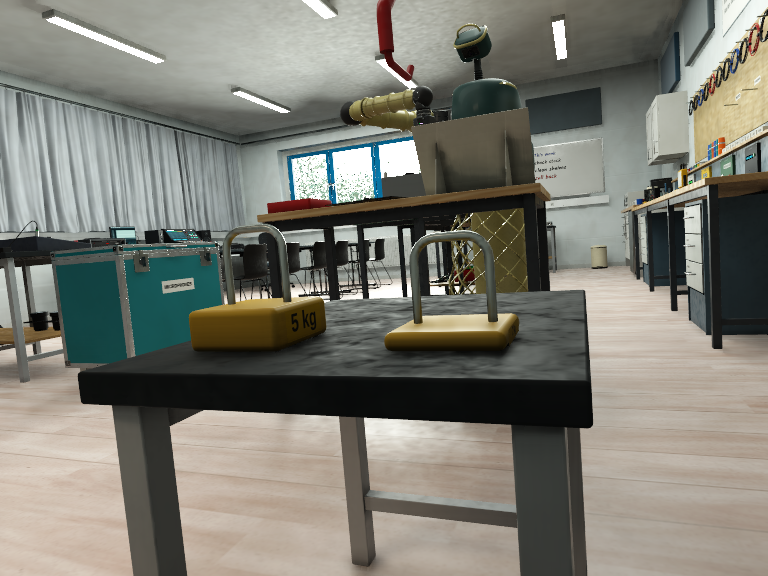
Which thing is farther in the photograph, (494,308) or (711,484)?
(711,484)

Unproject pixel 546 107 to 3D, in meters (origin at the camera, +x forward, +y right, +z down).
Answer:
(8.789, 2.763, -3.069)

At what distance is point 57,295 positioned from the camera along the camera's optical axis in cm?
288.0

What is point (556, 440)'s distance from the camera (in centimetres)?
39.1

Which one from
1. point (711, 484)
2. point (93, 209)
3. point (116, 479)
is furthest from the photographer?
point (93, 209)

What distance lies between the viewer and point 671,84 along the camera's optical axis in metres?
6.791

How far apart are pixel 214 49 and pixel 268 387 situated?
7001mm

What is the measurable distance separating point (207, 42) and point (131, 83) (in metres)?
1.902

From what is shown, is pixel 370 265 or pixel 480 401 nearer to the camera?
pixel 480 401

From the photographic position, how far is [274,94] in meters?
8.427

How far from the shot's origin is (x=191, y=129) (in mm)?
9730

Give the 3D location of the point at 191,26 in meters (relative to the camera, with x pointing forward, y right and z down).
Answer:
(5.747, -2.140, -2.907)

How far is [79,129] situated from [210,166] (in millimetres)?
2744

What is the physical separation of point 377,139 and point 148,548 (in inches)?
399.34

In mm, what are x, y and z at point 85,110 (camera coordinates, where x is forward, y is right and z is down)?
(7434, -4292, -2552)

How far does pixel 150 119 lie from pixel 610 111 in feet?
25.290

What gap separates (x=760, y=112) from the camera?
12.206 ft

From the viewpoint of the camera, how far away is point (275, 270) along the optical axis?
210.6cm

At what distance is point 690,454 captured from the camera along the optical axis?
4.790 feet

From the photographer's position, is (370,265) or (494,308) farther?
(370,265)

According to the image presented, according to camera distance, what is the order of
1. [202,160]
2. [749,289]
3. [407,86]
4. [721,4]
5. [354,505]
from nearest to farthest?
[354,505] → [749,289] → [721,4] → [407,86] → [202,160]

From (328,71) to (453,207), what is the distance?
649.1 cm

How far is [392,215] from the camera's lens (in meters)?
1.912
